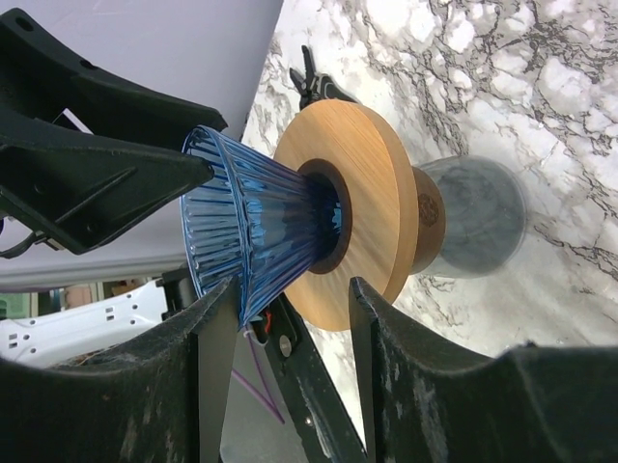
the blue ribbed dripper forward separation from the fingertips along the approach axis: 1.1 cm
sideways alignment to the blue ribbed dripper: left: 1.4 cm
